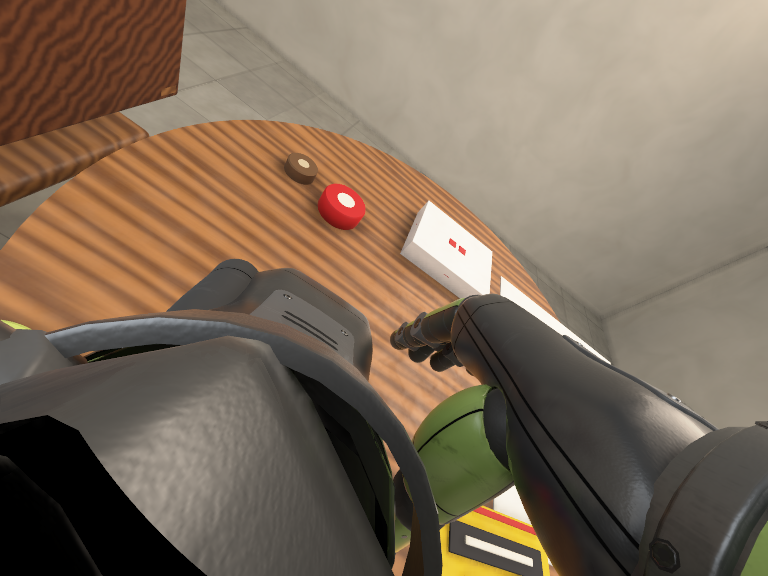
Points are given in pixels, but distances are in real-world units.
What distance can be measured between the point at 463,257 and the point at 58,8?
952 millimetres

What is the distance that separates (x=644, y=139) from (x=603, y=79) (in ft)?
1.847

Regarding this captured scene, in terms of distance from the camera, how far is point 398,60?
8.153ft

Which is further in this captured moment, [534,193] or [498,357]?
[534,193]

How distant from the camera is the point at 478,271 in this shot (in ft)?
3.110

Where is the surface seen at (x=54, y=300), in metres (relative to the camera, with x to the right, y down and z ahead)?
(-0.438, 0.017, 0.421)

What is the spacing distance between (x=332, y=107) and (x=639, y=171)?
2.557 meters

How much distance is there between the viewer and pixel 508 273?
3.883 feet

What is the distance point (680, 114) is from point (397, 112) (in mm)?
2053

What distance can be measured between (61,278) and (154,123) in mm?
1607

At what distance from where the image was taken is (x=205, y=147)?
2.297 feet

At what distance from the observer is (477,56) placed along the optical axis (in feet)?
7.647

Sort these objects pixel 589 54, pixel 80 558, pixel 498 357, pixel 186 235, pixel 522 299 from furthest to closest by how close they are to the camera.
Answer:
pixel 589 54, pixel 522 299, pixel 186 235, pixel 498 357, pixel 80 558

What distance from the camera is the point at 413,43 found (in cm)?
238.8

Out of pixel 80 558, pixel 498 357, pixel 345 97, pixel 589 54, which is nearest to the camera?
pixel 80 558

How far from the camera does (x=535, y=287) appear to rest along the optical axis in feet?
4.093

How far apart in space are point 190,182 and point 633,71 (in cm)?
286.5

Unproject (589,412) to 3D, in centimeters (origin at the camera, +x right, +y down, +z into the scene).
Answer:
(4.4, 2.7, 6.8)

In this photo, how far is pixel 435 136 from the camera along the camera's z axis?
2.772 m

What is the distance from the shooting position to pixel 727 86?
6.785ft

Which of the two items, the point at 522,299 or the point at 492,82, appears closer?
the point at 522,299

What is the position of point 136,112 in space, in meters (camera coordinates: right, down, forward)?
(-1.241, -0.880, 1.587)
